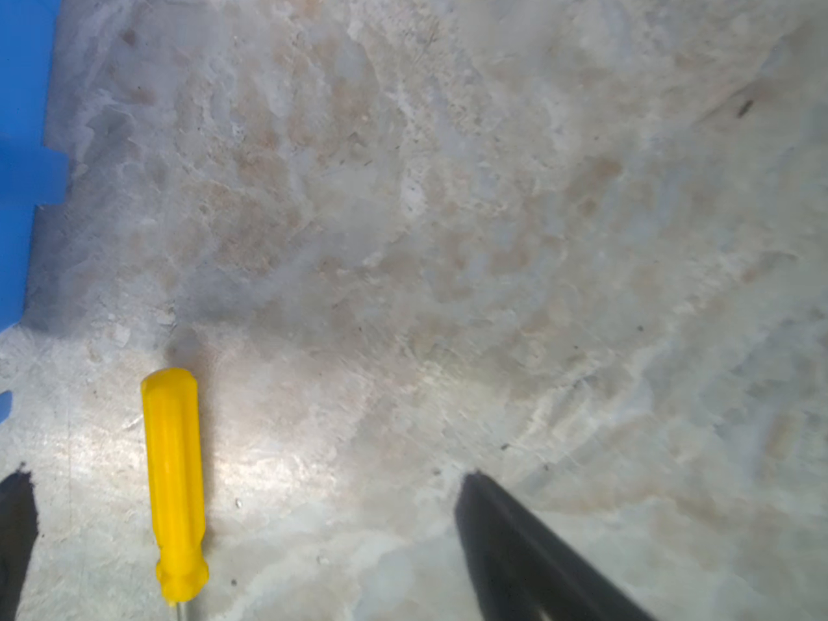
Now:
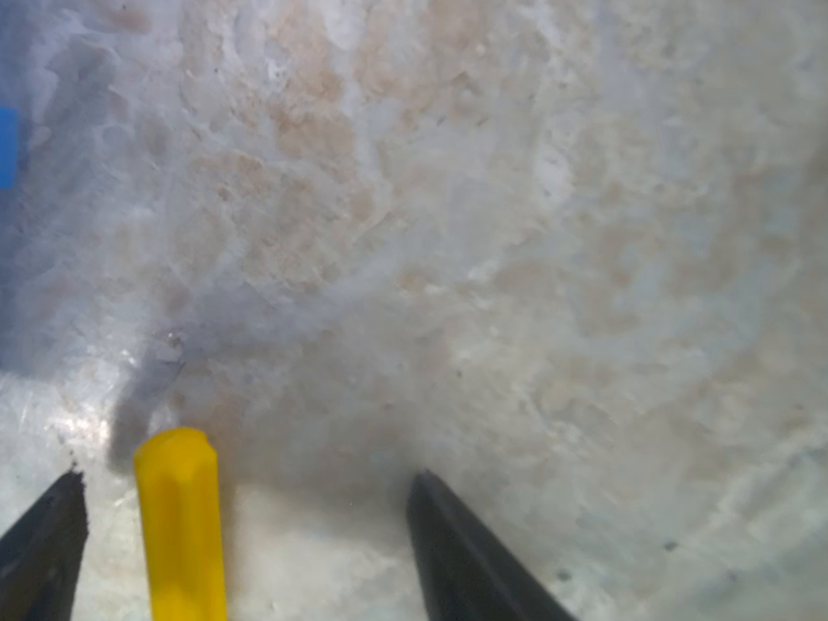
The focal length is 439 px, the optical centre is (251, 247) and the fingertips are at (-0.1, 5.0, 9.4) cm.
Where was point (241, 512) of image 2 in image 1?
[215, 432]
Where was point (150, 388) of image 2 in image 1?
[152, 343]
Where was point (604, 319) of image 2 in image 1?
[450, 290]
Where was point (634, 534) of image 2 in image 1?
[480, 439]
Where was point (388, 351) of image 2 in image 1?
[313, 314]
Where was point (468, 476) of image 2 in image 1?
[369, 401]
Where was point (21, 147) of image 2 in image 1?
[68, 177]
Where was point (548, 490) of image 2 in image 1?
[422, 410]
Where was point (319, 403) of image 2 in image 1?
[267, 352]
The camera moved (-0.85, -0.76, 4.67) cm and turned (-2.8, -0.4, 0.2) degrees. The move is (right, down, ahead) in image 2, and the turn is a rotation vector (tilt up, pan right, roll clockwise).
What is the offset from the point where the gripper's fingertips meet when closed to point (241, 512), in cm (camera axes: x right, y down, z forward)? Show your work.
Match in image 1: (215, 432)
Lens distortion: small
Without the rotation = (215, 432) rotated by (2.8, 0.4, -0.2) degrees = (219, 407)
Parallax in y = 407 - 512 = -105 px
Pixels from centre = 407 - 247 = 160 px
Depth = (focal length * move down - pixels from centre * move ahead) / parallax = (439 * (-0.76) - 160 * 4.67) / (-105) = (-333.64 - 747.2) / (-105) = -1080.84 / (-105) = 10.3 cm
Right of the camera ≈ -0.2 cm
Down from the camera ≈ 5.8 cm
Offset = (right, down, depth) - fingertips = (-0.2, 5.8, 10.3) - (-0.1, 5.0, 9.4) = (-0.1, 0.8, 0.9) cm
Between the fingers? maybe
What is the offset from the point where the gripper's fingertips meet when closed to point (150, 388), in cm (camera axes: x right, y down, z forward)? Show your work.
Match in image 1: (152, 343)
Lens distortion: small
Without the rotation = (152, 343) rotated by (2.8, 0.4, -0.2) degrees = (156, 321)
Parallax in y = 321 - 388 = -67 px
Pixels from centre = 321 - 247 = 74 px
Depth = (focal length * move down - pixels from centre * move ahead) / parallax = (439 * (-0.76) - 74 * 4.67) / (-67) = (-333.64 - 345.58) / (-67) = -679.22 / (-67) = 10.1 cm
Right of the camera ≈ -2.3 cm
Down from the camera ≈ 3.0 cm
Offset = (right, down, depth) - fingertips = (-2.3, 3.0, 10.1) - (-0.1, 5.0, 9.4) = (-2.2, -2.0, 0.7) cm
Between the fingers? no
